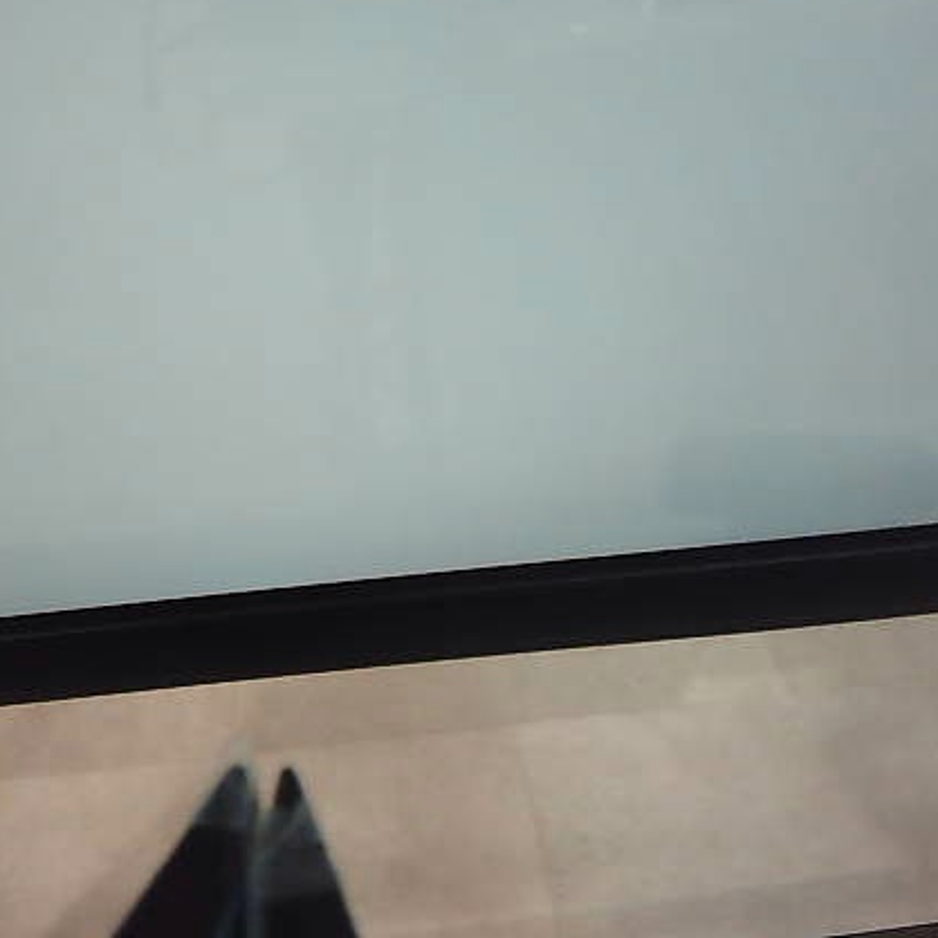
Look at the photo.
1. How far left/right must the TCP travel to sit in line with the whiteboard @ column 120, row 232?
left: 0.095 meters
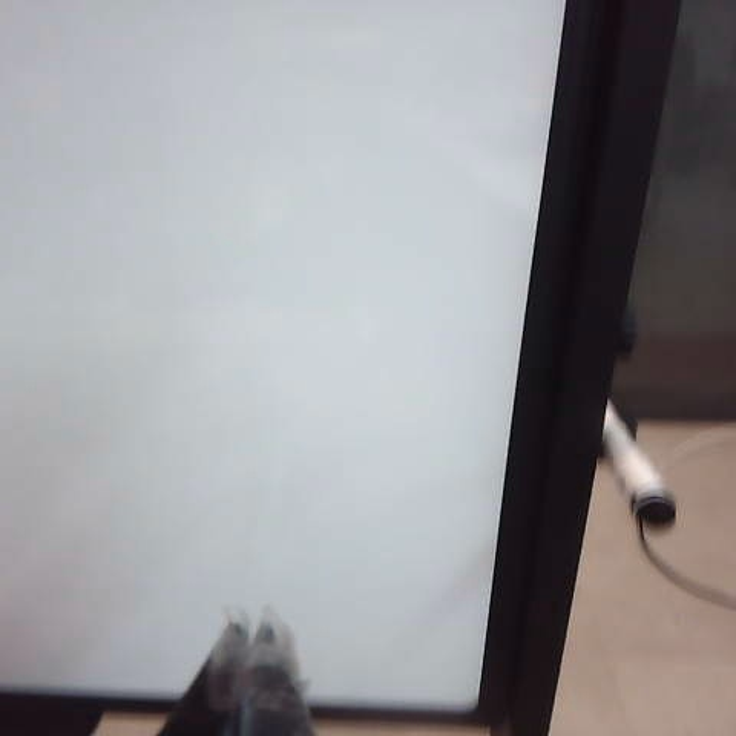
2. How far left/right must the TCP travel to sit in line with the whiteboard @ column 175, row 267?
left: 0.058 meters
